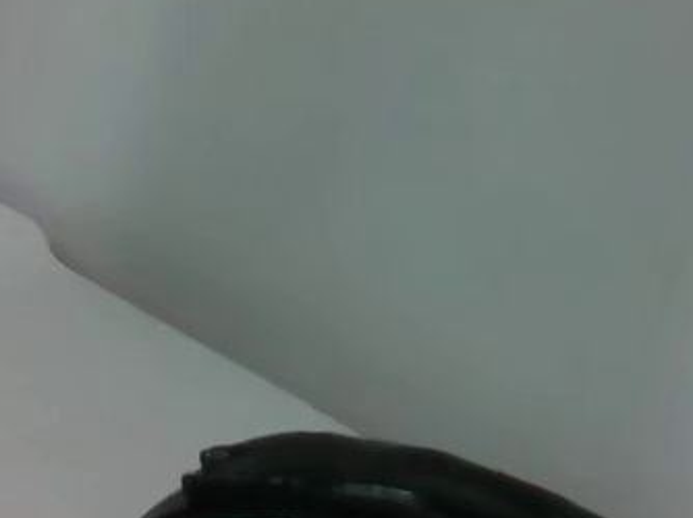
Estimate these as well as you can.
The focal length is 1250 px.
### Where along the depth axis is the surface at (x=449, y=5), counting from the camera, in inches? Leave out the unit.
19.7

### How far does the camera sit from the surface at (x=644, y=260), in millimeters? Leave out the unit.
470

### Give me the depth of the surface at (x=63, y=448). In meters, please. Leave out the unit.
0.457

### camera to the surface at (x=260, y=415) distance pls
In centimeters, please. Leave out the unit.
51.2

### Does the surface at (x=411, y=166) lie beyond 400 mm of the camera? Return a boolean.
True

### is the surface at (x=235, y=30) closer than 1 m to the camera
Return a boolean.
True

